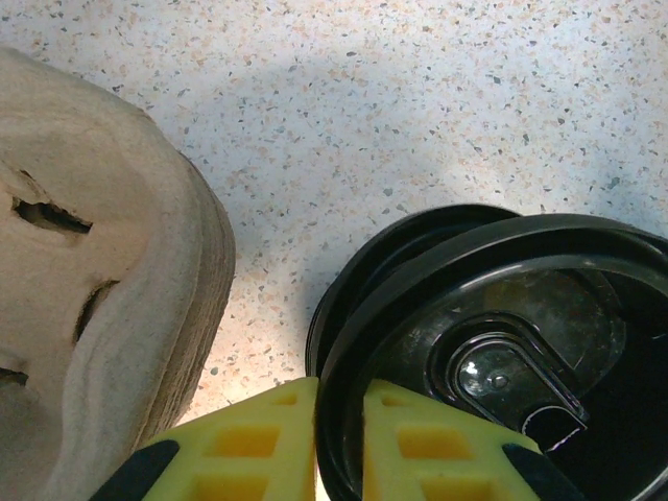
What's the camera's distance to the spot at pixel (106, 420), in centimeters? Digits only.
7.7

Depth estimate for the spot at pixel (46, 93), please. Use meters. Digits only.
0.082

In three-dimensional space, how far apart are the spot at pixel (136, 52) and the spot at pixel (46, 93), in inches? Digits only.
5.1

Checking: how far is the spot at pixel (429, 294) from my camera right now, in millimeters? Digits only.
73

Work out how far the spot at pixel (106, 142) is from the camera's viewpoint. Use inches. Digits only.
3.3

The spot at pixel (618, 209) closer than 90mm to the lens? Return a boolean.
false

